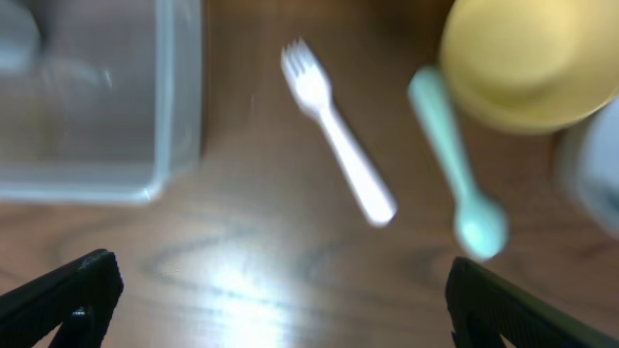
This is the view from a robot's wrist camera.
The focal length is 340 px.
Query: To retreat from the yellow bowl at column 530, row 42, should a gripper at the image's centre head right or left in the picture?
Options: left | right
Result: left
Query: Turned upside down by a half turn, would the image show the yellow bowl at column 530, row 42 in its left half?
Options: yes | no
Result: yes
